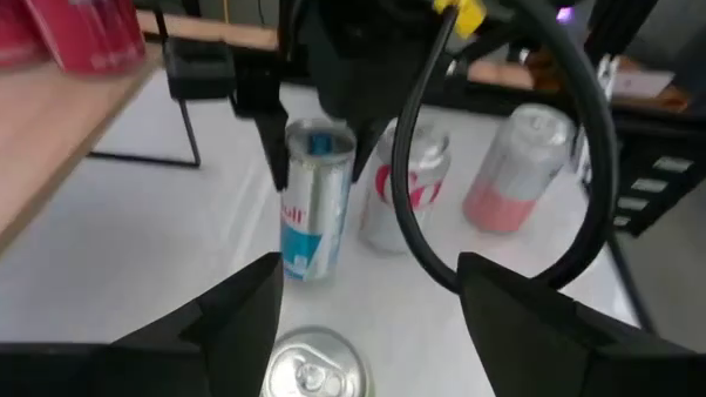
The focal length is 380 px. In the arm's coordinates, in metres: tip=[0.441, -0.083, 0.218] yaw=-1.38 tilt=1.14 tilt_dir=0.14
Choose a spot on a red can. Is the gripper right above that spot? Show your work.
Red can: pixel (85, 14)
Going straight down, the gripper lands at: (336, 387)
Offset right in the picture ≈ -0.174 m
Offset up in the picture ≈ 0.200 m
Picture right, in the arm's axes = (cos(yaw), sin(yaw)) = (cos(-1.38), sin(-1.38)) = (0.190, -0.982)
Picture up, in the arm's axes = (-sin(yaw), cos(yaw)) = (0.982, 0.190)
Move = offset right × picture right + offset up × picture up = -0.174 × (0.190, -0.982) + 0.200 × (0.982, 0.190) = (0.163, 0.209) m
Goal = tip + move = (0.441, -0.083) + (0.163, 0.209) = (0.604, 0.126) m
Distance to move = √(0.163² + 0.209²) = 0.265 m
Lined up (within 0.02 m)? 0.265 ≥ 0.02, so no
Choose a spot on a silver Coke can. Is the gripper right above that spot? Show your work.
Silver Coke can: pixel (381, 234)
Going straight down, the gripper lands at: (336, 387)
Offset right in the picture ≈ 0.053 m
Offset up in the picture ≈ 0.170 m
Picture right, in the arm's axes = (cos(yaw), sin(yaw)) = (cos(-1.38), sin(-1.38)) = (0.190, -0.982)
Picture up, in the arm's axes = (-sin(yaw), cos(yaw)) = (0.982, 0.190)
Move = offset right × picture right + offset up × picture up = 0.053 × (0.190, -0.982) + 0.170 × (0.982, 0.190) = (0.177, -0.020) m
Goal = tip + move = (0.441, -0.083) + (0.177, -0.020) = (0.618, -0.103) m
Distance to move = √(0.177² + (-0.020)²) = 0.178 m
Lined up (within 0.02 m)? 0.178 ≥ 0.02, so no
